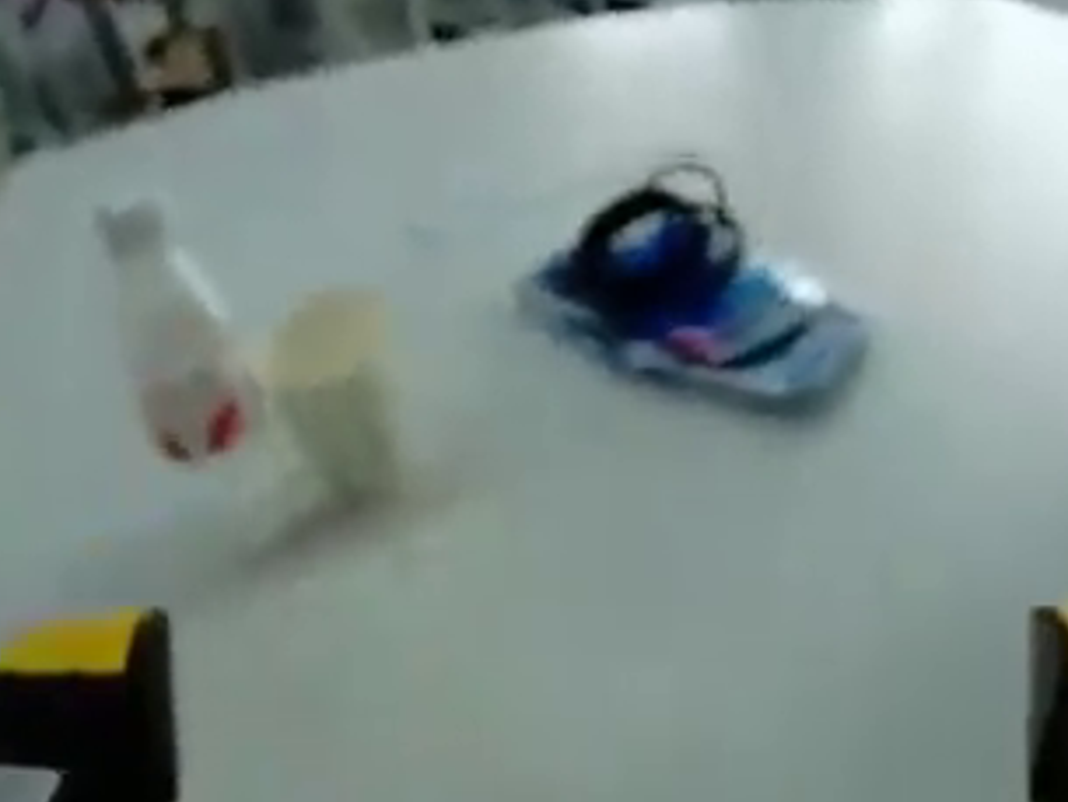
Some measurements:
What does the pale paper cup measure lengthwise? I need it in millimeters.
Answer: 101 mm
